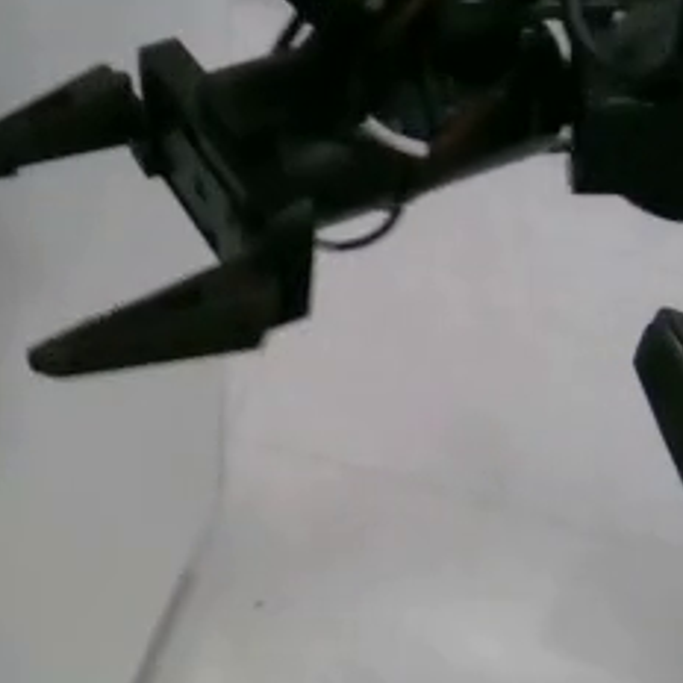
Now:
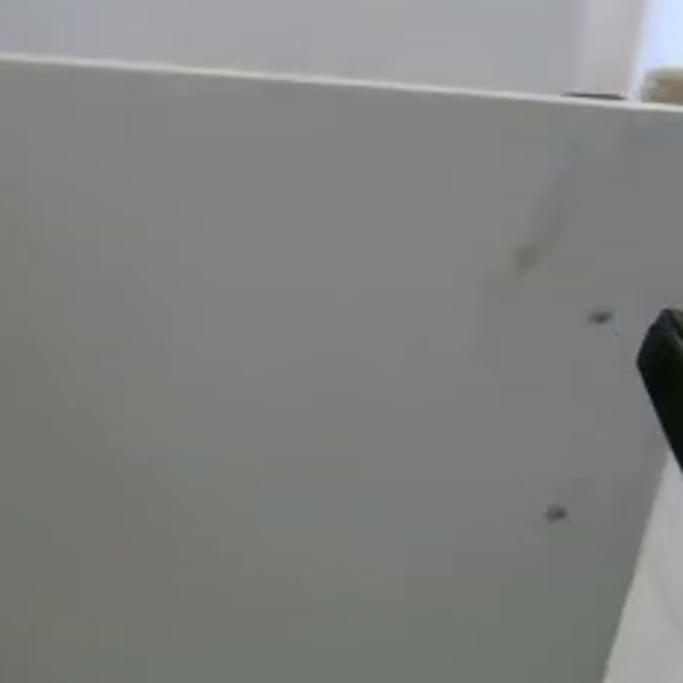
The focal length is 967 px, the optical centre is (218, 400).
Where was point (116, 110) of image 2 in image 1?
out of view
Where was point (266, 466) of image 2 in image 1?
hidden
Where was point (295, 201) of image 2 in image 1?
out of view
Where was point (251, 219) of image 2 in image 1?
out of view
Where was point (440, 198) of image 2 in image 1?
out of view
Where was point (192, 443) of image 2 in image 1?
hidden
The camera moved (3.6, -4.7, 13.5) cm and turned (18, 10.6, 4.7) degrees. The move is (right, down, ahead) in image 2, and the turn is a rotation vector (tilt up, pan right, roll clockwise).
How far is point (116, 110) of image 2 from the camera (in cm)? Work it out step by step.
In image 1: out of view, so can't triangulate
Depth ≈ 43.7 cm
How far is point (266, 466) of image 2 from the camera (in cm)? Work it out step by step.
In image 1: hidden, so can't triangulate
Depth ≈ 50.7 cm
